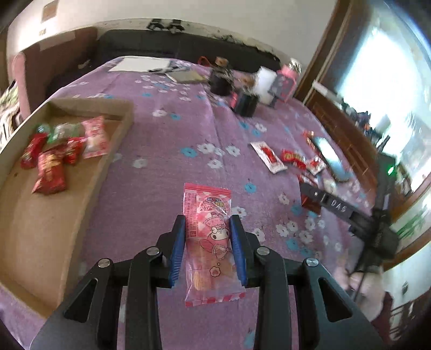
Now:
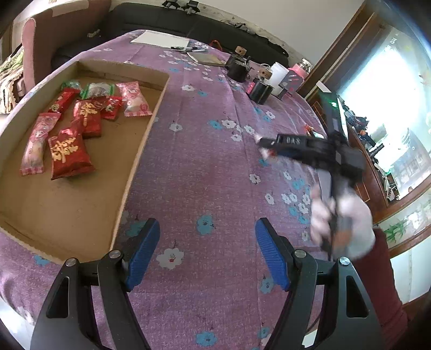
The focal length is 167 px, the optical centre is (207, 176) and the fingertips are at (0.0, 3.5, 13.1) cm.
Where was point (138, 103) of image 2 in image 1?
[98, 142]
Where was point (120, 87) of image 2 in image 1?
[84, 125]
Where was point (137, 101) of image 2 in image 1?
[97, 139]
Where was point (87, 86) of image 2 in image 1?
[53, 129]
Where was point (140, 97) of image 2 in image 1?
[100, 134]
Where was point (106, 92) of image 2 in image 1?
[70, 133]
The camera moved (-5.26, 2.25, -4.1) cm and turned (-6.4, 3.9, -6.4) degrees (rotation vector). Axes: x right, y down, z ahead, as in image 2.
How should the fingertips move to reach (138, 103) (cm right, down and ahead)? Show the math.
Match in image 1: (98, 142)
Lens distortion: too large to triangulate
Depth ≈ 21.0 cm
Right of the camera ≈ -10.0 cm
Down from the camera ≈ -10.6 cm
From the fingertips = (right, down, depth) − fingertips = (-10.0, -10.6, 21.0) − (0.0, 3.5, 13.1) = (-10.0, -14.1, 7.9) cm
Between the fingers? no
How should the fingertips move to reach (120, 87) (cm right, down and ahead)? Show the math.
Match in image 1: (84, 125)
Lens distortion: too large to triangulate
Depth ≈ 21.7 cm
Right of the camera ≈ -14.2 cm
Down from the camera ≈ -14.5 cm
From the fingertips = (right, down, depth) − fingertips = (-14.2, -14.5, 21.7) − (0.0, 3.5, 13.1) = (-14.2, -18.0, 8.6) cm
Between the fingers? no
